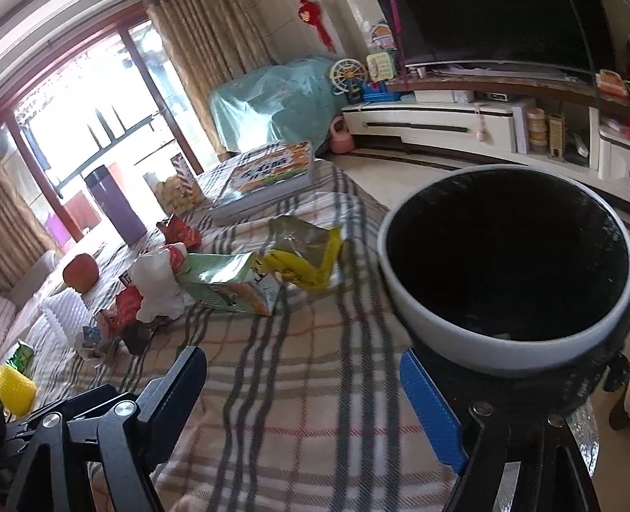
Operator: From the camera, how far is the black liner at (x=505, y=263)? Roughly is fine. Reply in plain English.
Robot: Approximately 262 millimetres.
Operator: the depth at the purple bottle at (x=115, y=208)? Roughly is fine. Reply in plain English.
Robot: About 515 millimetres.
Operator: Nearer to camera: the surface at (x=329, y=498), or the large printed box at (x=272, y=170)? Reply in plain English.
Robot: The surface at (x=329, y=498) is closest.
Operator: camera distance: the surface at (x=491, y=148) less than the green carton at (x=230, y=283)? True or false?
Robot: false
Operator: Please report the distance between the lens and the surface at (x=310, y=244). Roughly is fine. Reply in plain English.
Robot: Depth: 189 millimetres.
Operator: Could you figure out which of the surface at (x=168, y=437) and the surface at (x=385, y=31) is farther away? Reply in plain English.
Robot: The farther one is the surface at (x=385, y=31).
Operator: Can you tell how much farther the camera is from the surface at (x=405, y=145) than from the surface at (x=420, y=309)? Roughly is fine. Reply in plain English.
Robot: I'd say 1404 millimetres.
